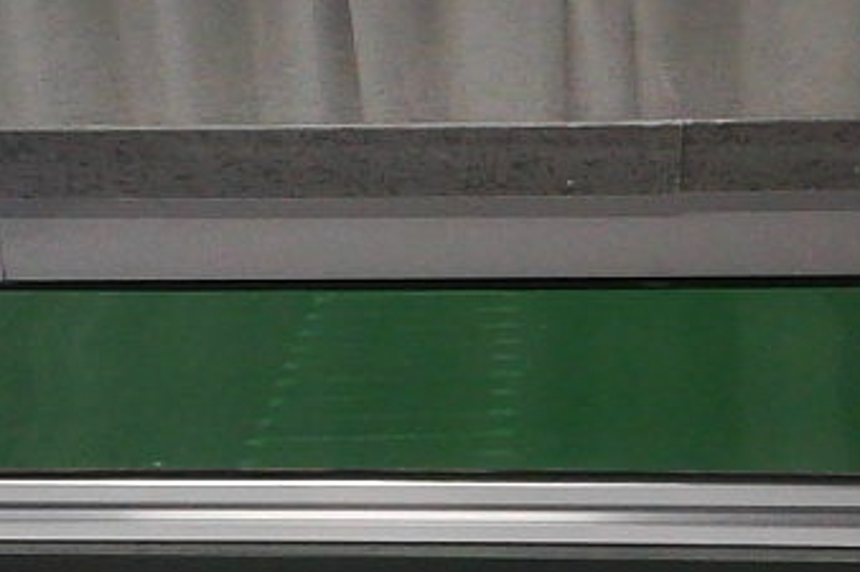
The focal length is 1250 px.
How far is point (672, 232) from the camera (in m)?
0.680
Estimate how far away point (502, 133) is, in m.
0.648
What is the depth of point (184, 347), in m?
0.442
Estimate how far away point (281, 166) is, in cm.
65.6
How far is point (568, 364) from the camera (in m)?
0.420
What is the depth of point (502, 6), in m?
1.224
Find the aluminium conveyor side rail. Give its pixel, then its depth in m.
(314, 514), 0.367 m
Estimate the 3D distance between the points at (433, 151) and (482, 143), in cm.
2.6
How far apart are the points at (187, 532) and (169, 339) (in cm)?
10.4
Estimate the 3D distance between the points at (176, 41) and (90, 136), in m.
0.653
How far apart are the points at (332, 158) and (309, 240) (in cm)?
5.5
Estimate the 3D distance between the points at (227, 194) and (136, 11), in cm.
72.3
